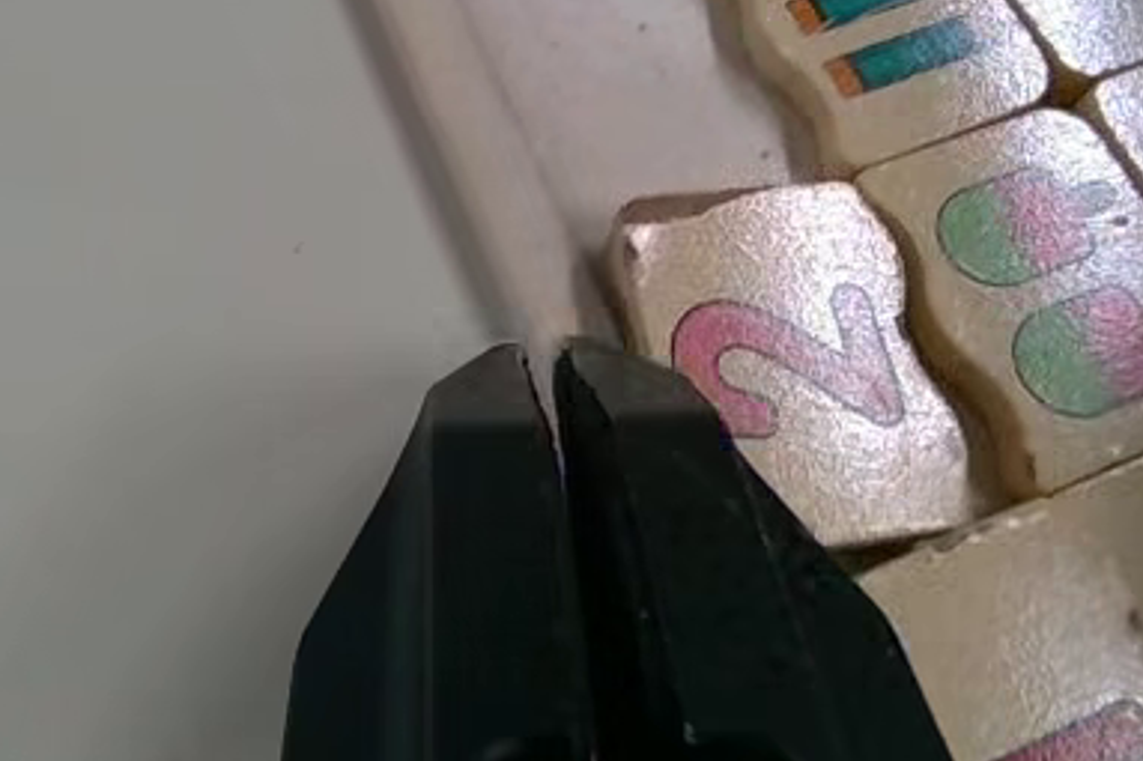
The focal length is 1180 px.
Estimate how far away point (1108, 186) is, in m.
0.119
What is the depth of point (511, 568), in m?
0.069
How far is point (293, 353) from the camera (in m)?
0.115
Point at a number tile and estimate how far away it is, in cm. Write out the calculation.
Pixel: (768, 290)
Opposite edges: (726, 200), (862, 544)
Size in the image = √((862 - 726)² + (544 - 200)²) = 370 px
Actual size ≈ 3.5 cm
Distance = focal length · actual size / size in the image = 1180 · 3.5 / 370 = 11.2 cm
